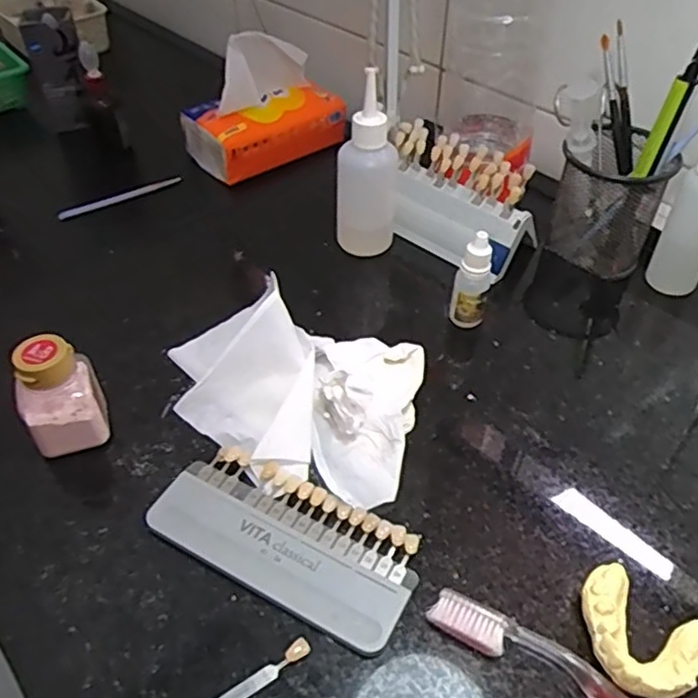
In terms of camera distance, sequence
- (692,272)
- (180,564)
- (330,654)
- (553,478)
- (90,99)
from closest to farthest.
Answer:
(330,654), (180,564), (553,478), (692,272), (90,99)

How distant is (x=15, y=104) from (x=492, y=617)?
947 millimetres

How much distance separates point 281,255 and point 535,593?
317 mm

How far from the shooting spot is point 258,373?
16.59 inches

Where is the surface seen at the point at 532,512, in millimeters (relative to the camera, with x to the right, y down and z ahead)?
(106, 94, 372)

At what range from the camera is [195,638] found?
0.319m

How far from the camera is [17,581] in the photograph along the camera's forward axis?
0.339 metres

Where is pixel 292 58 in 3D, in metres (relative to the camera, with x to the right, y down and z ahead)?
(-0.066, -0.339, 0.748)

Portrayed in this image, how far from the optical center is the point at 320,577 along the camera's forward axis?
1.103 ft

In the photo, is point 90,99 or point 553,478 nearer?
point 553,478

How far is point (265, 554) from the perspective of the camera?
34.5cm

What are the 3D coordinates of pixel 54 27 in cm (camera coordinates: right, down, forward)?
(-35.8, -39.1, 78.0)

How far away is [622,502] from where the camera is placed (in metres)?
0.377

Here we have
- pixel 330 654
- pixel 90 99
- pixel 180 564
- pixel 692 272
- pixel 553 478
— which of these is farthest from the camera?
pixel 90 99

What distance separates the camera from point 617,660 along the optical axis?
0.973 ft

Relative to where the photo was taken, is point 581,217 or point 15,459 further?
point 581,217

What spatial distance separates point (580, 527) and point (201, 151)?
60.5cm

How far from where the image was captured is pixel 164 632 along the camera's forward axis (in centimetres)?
32.2

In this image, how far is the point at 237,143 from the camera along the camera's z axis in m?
0.738

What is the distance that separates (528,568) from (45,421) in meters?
0.286

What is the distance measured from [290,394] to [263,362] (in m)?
0.030

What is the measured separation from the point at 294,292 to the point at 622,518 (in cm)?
27.5

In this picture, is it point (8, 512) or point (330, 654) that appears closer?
point (330, 654)
